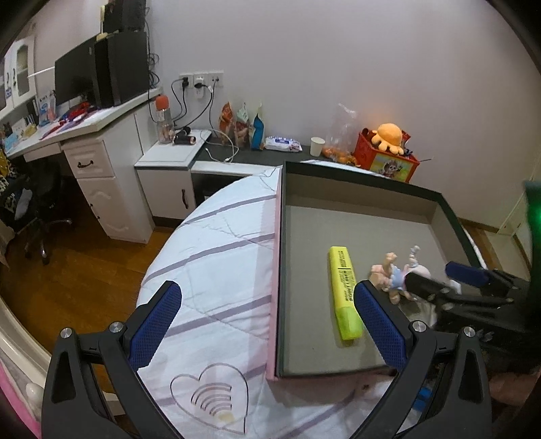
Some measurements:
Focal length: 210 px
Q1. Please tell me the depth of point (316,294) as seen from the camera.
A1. Somewhere near 19.5 centimetres.

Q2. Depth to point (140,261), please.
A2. Roughly 98.0 centimetres.

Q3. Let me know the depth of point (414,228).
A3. The depth is 27.5 centimetres.

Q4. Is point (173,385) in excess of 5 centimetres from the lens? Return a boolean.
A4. true

